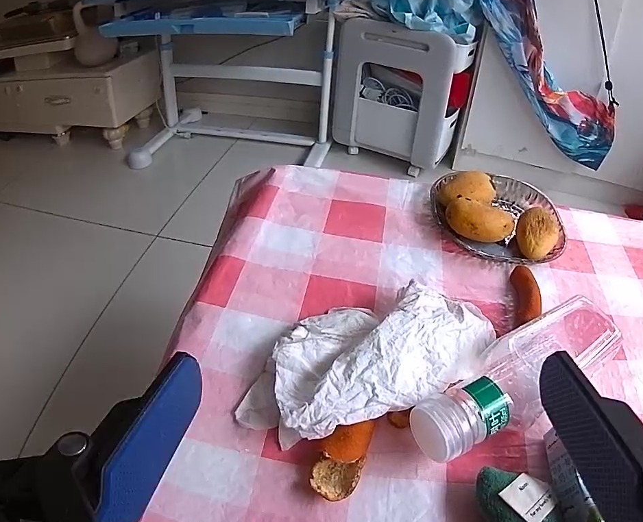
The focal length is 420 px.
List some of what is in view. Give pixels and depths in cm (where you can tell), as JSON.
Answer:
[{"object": "sausage", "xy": [527, 291], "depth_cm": 33.6}, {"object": "dish", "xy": [522, 201], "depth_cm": 43.1}, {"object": "crumpled white paper", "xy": [371, 359], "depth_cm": 25.5}, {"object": "white cart", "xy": [406, 94], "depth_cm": 117.1}, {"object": "clear bottle", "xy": [508, 375]}]

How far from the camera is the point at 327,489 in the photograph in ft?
0.71

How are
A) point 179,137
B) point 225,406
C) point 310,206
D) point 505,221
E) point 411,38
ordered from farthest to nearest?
point 179,137, point 411,38, point 310,206, point 505,221, point 225,406

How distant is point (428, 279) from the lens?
36.3cm

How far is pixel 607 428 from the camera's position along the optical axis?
0.07 meters

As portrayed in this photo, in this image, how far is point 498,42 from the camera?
1022 millimetres

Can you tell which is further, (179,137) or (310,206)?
(179,137)

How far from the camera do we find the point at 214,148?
4.646 ft

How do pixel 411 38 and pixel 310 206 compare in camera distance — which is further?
pixel 411 38

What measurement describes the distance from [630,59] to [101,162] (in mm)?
1799

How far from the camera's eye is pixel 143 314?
34.03 inches

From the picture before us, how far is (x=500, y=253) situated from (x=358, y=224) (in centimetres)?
14.4

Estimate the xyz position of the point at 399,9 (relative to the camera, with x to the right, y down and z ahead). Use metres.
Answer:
(0.203, -0.702, 1.019)

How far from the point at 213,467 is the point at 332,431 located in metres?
0.08

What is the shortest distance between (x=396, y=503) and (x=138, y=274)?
88.6cm

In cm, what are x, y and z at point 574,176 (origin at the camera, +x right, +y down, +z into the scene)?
(86.1, -28.5, 124.3)

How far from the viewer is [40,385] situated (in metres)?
0.70

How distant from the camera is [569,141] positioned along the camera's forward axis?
110.5 cm
